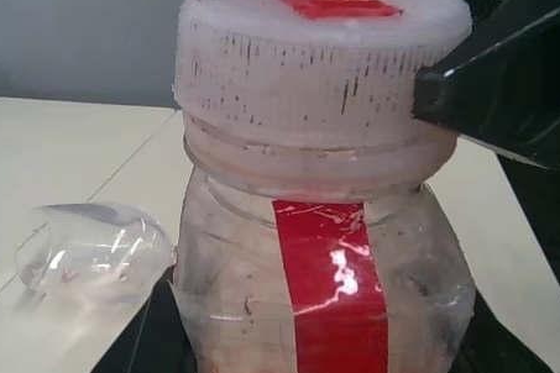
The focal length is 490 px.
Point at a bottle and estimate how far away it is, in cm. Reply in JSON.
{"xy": [324, 288], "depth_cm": 5.7}
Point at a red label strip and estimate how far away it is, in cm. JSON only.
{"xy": [324, 238], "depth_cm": 5.9}
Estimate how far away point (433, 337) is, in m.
0.060
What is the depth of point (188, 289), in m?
0.067
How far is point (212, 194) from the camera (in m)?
0.064
